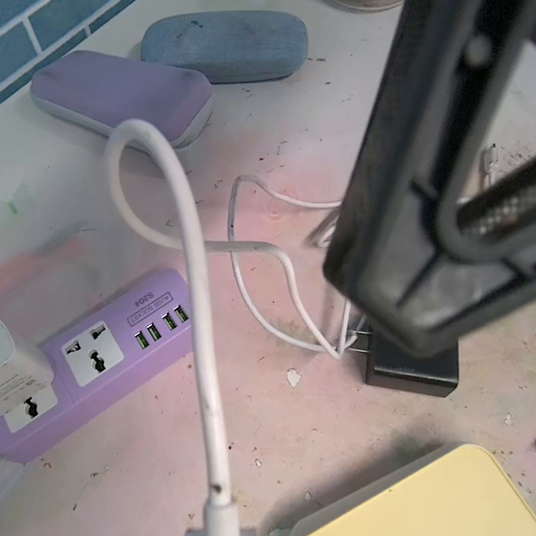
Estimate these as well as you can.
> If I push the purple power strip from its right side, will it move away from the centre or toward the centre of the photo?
away from the centre
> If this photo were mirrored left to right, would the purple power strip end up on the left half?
no
